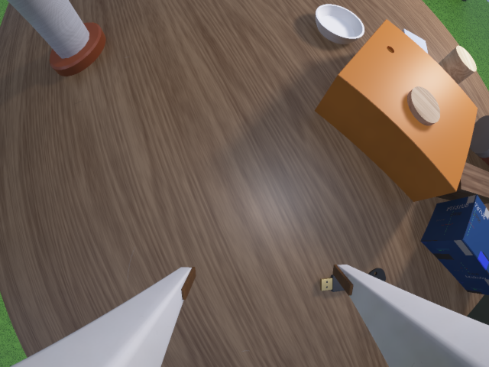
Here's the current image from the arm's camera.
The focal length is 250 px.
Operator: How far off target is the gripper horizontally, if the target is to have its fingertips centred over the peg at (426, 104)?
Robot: 21 centimetres
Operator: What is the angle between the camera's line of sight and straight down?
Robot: 12°
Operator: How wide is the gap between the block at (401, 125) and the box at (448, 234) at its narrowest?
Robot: 4 centimetres
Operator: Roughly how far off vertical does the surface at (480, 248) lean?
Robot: 90°
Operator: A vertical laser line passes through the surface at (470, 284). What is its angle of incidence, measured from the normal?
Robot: 90°
